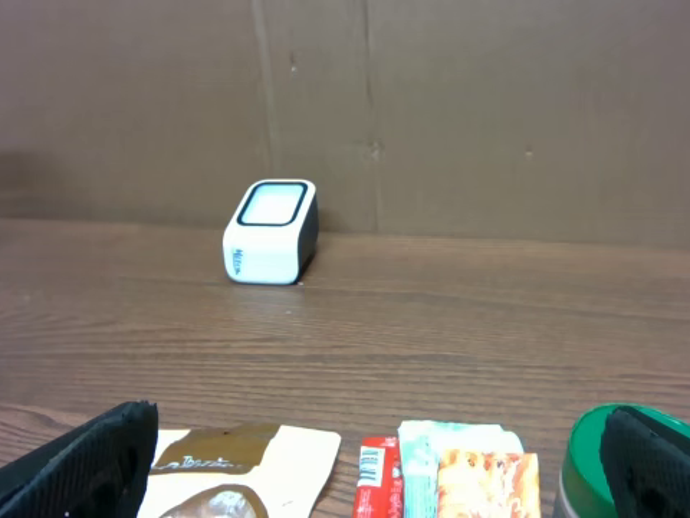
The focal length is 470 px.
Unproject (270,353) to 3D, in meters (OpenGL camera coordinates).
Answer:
(-0.065, -0.084, -0.425)

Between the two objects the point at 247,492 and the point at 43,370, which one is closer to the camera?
the point at 247,492

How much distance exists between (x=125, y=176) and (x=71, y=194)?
125 mm

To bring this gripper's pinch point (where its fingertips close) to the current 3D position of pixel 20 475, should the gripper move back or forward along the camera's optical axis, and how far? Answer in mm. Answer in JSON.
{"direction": "back", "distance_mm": 27}

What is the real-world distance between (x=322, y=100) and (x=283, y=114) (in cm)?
5.9

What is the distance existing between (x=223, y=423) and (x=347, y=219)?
1.206ft

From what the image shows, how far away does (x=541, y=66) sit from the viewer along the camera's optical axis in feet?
1.65

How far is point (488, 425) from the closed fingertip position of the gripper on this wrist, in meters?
0.23

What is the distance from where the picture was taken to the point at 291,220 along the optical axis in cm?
53.4

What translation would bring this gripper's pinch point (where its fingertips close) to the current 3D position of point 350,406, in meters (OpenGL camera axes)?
(-0.003, -0.077, -0.260)

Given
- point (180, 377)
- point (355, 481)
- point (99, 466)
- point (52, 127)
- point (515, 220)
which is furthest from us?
point (52, 127)

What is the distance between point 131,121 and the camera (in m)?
0.70

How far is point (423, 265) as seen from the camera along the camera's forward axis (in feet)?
1.82

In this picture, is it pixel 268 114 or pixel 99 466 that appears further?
pixel 268 114

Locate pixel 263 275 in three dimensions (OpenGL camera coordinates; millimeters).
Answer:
(-90, -19, -538)

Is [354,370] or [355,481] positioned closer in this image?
[355,481]

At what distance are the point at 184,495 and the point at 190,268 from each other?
370mm

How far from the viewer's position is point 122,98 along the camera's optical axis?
0.69 meters

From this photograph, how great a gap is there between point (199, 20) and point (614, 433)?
66.2 centimetres

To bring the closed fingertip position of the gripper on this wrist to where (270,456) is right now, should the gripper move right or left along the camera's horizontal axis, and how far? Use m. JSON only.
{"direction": "left", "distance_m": 0.053}

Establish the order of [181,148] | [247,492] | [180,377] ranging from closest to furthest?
[247,492] → [180,377] → [181,148]

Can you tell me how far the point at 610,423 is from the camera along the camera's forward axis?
8.8 cm

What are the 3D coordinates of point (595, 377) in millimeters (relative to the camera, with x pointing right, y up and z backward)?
(199, -94, -353)

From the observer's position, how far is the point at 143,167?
73.3cm

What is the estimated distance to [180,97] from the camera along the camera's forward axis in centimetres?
66.0

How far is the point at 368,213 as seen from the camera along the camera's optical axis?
0.65m

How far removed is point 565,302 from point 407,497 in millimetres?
283
